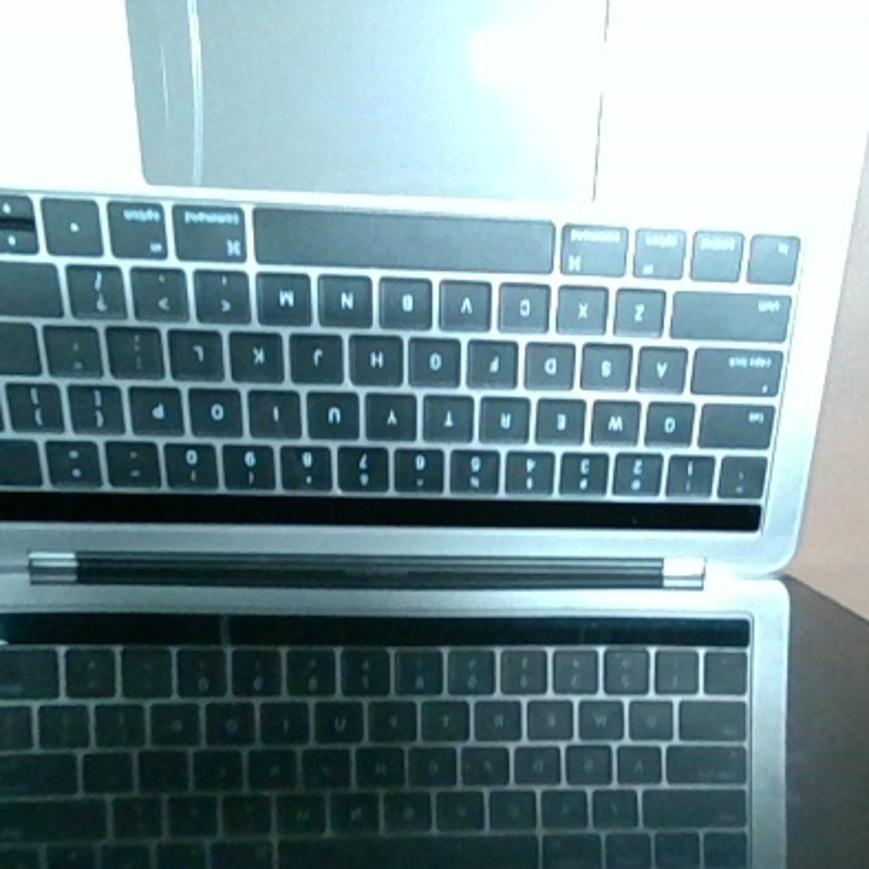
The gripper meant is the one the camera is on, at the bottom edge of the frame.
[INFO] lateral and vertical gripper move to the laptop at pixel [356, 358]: 1.6 inches left, 4.3 inches up
